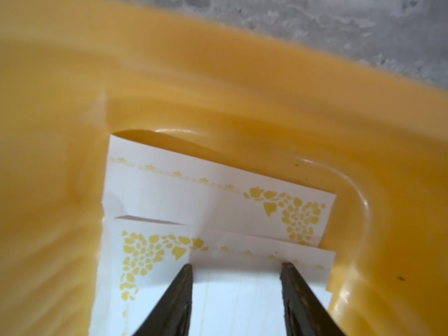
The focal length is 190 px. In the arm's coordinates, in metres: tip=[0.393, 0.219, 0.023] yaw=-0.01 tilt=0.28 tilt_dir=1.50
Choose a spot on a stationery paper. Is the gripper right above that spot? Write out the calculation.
Stationery paper: at (164, 185)
Where the gripper would land: (241, 275)
Error right in the picture ≈ -0.033 m
Error up in the picture ≈ 0.044 m
Picture right, in the arm's axes = (cos(yaw), sin(yaw)) = (cos(-0.01), sin(-0.01)) = (1.000, -0.010)
Picture up, in the arm's axes = (-sin(yaw), cos(yaw)) = (0.010, 1.000)
Move = error right × picture right + error up × picture up = -0.033 × (1.000, -0.010) + 0.044 × (0.010, 1.000) = (-0.033, 0.044) m
Goal = tip + move = (0.393, 0.219) + (-0.033, 0.044) = (0.360, 0.263) m
Length of the move = √((-0.033)² + 0.044²) = 0.055 m
Lined up (within 0.02 m)? 0.055 ≥ 0.02, so no
